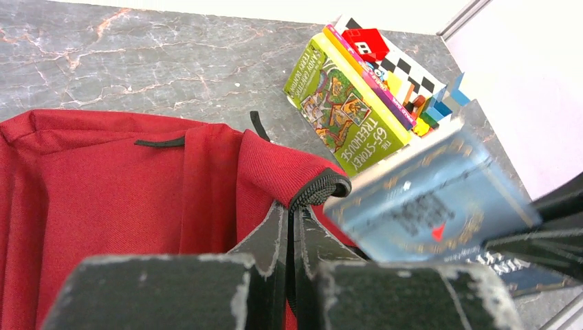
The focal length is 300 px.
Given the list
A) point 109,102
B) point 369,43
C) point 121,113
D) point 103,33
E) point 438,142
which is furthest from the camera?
point 369,43

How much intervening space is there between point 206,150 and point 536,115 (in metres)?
0.768

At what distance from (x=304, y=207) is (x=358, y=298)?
94 mm

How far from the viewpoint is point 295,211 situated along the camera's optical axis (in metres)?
0.121

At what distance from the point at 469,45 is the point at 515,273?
2.371 feet

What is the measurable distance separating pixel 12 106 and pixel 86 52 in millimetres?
115

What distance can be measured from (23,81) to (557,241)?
586 mm

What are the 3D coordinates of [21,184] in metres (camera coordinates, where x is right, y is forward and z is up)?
(-0.270, 0.289, -0.018)

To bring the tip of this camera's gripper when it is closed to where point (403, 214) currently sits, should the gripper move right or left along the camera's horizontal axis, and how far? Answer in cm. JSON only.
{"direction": "right", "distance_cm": 10.5}

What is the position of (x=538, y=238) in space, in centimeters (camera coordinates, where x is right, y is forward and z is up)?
(20.1, 24.4, -6.0)

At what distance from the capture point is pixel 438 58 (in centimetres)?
77.6

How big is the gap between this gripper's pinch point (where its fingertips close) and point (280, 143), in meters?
0.333

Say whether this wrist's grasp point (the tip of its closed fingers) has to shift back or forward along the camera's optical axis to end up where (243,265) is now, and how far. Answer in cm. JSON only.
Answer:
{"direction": "back", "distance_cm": 11.5}

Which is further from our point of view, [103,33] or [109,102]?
[103,33]

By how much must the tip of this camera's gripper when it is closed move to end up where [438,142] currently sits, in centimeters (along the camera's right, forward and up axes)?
(12.0, 9.5, 3.8)

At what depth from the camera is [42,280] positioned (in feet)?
0.894

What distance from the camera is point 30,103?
0.357m

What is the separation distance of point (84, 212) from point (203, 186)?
0.122 m

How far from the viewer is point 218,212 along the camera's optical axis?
1.075 ft

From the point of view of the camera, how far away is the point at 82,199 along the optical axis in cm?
30.9

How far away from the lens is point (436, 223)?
0.285m

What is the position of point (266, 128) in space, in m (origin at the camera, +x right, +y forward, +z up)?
(-0.048, 0.477, 0.060)

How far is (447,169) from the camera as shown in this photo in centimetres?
25.3

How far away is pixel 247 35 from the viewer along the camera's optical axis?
0.538 m

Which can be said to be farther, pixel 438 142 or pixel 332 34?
pixel 332 34

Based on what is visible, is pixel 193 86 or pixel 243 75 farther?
pixel 243 75

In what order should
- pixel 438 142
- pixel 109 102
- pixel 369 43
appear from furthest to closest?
pixel 369 43
pixel 109 102
pixel 438 142
